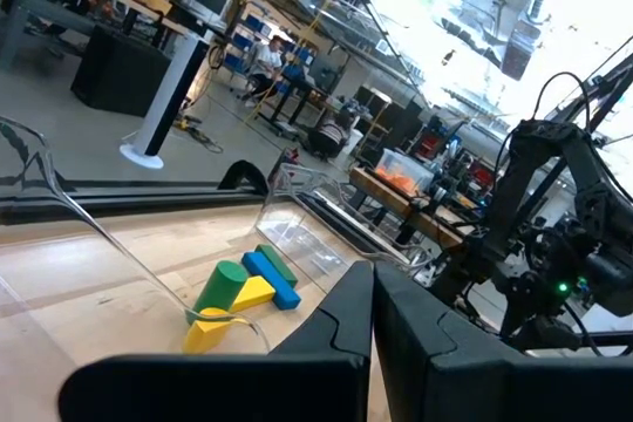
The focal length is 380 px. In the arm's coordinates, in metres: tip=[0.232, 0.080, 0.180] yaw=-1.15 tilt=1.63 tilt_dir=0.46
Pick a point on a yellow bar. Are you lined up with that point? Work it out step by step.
Yellow bar: pixel (203, 335)
Going straight down, the gripper lands: below the picture
Offset right in the picture: about -0.038 m
Offset up in the picture: about 0.165 m
Picture right, in the arm's axes = (cos(yaw), sin(yaw)) = (cos(-1.15), sin(-1.15)) = (0.408, -0.913)
Picture up, in the arm's axes = (-sin(yaw), cos(yaw)) = (0.913, 0.408)
Move = offset right * picture right + offset up * picture up = -0.038 * (0.408, -0.913) + 0.165 * (0.913, 0.408) = (0.135, 0.102) m
Goal = tip + move = (0.232, 0.080) + (0.135, 0.102) = (0.367, 0.182) m
Distance to move = sqrt(0.135^2 + 0.102^2) = 0.169 m
Lined up (within 0.02 m)? 0.169 >= 0.02, so no
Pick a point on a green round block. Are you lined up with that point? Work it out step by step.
Green round block: pixel (223, 285)
Going straight down, the gripper lands: below the picture
Offset right in the picture: about -0.044 m
Offset up in the picture: about 0.193 m
Picture right, in the arm's axes = (cos(yaw), sin(yaw)) = (cos(-1.15), sin(-1.15)) = (0.408, -0.913)
Picture up, in the arm's axes = (-sin(yaw), cos(yaw)) = (0.913, 0.408)
Move = offset right * picture right + offset up * picture up = -0.044 * (0.408, -0.913) + 0.193 * (0.913, 0.408) = (0.158, 0.119) m
Goal = tip + move = (0.232, 0.080) + (0.158, 0.119) = (0.390, 0.199) m
Distance to move = sqrt(0.158^2 + 0.119^2) = 0.198 m
Lined up (within 0.02 m)? 0.198 >= 0.02, so no
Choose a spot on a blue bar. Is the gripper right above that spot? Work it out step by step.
Blue bar: pixel (281, 293)
Going straight down, the gripper lands: below the picture
Offset right in the picture: about 0.015 m
Offset up in the picture: about 0.299 m
Picture right, in the arm's axes = (cos(yaw), sin(yaw)) = (cos(-1.15), sin(-1.15)) = (0.408, -0.913)
Picture up, in the arm's axes = (-sin(yaw), cos(yaw)) = (0.913, 0.408)
Move = offset right * picture right + offset up * picture up = 0.015 * (0.408, -0.913) + 0.299 * (0.913, 0.408) = (0.279, 0.108) m
Goal = tip + move = (0.232, 0.080) + (0.279, 0.108) = (0.511, 0.188) m
Distance to move = sqrt(0.279^2 + 0.108^2) = 0.299 m
Lined up (within 0.02 m)? 0.299 >= 0.02, so no
